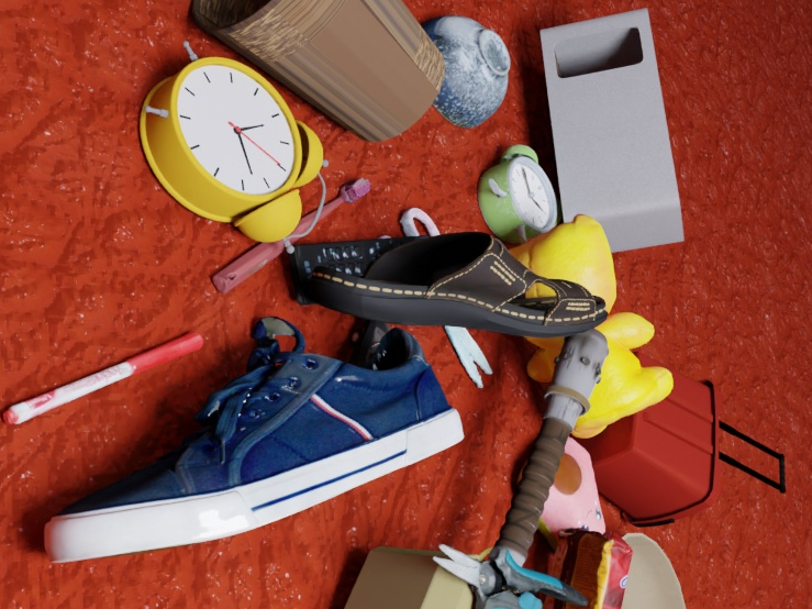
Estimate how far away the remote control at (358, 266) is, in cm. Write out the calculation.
Edges: (294, 246), (417, 237)
Actual size across the line of sight ≈ 9.8 cm
Apparent size = √((417 - 294)² + (246 - 237)²) = 123 px
Focal length ≈ 1010 px
Depth = focal length · actual size / apparent size = 1010 · 9.8 / 123 = 80.5 cm
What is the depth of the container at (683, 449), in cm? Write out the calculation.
Edges: (603, 498), (778, 451)
Actual size across the line of sight ≈ 18.3 cm
Apparent size = √((778 - 603)² + (498 - 451)²) = 181 px
Depth = focal length · actual size / apparent size = 1010 · 18.3 / 181 = 102.1 cm
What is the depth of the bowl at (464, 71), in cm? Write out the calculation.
Edges: (466, 17), (466, 128)
Actual size across the line of sight ≈ 10.9 cm
Apparent size = 128 - 17 = 111 px
Depth = focal length · actual size / apparent size = 1010 · 10.9 / 111 = 99.2 cm
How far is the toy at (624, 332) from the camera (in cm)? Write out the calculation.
Edges: (532, 238), (626, 417)
Actual size across the line of sight ≈ 18.5 cm
Apparent size = √((626 - 532)² + (417 - 238)²) = 202 px
Depth = focal length · actual size / apparent size = 1010 · 18.5 / 202 = 92.5 cm
